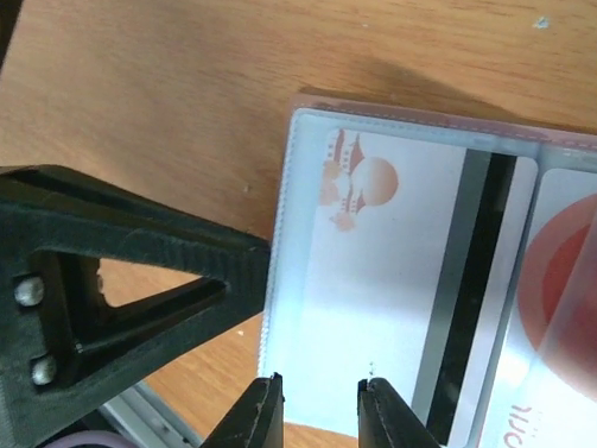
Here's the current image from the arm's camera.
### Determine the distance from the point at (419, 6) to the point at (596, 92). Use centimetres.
5.4 cm.

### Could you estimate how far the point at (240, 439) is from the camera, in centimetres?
6.8 cm.

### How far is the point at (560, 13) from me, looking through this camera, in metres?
0.112 m.

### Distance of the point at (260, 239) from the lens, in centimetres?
15.1 cm.

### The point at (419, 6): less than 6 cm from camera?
No.

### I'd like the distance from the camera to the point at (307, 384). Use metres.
0.151 m.

